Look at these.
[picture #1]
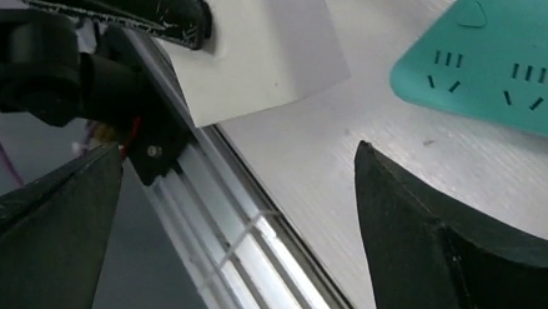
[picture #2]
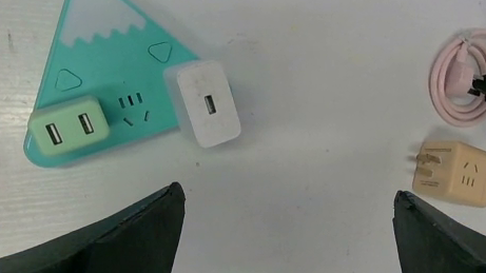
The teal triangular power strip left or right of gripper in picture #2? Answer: Left.
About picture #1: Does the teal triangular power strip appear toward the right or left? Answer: Right.
